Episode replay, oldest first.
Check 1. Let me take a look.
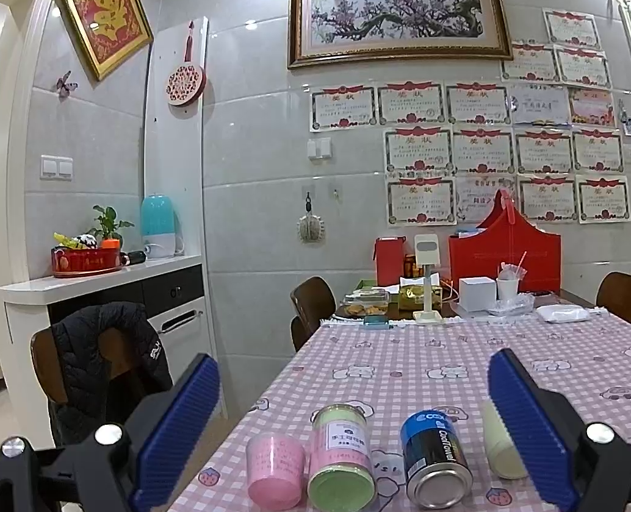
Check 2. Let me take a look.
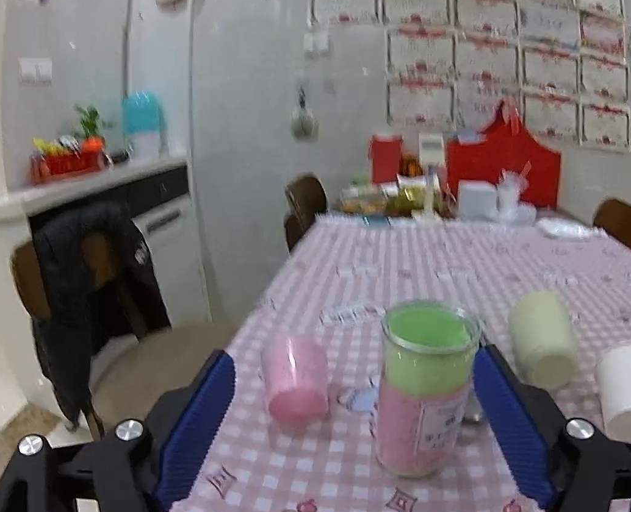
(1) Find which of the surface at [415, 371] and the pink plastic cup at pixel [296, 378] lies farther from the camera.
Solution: The pink plastic cup at pixel [296, 378]
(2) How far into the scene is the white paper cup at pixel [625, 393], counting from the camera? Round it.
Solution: Approx. 24 cm
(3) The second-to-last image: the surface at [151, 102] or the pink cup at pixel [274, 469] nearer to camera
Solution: The pink cup at pixel [274, 469]
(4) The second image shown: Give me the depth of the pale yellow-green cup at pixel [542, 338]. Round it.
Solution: Approx. 32 cm
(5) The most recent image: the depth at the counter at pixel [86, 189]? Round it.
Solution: Approx. 97 cm
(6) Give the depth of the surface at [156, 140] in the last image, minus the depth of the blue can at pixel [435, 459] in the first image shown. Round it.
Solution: 116 cm
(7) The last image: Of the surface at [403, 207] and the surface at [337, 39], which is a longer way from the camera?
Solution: The surface at [337, 39]
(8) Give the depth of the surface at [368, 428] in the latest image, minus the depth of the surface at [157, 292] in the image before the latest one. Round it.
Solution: -104 cm
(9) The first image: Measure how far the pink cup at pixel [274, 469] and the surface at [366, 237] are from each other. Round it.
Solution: Approx. 124 cm
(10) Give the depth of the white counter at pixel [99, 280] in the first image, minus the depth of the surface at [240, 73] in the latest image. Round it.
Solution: -34 cm
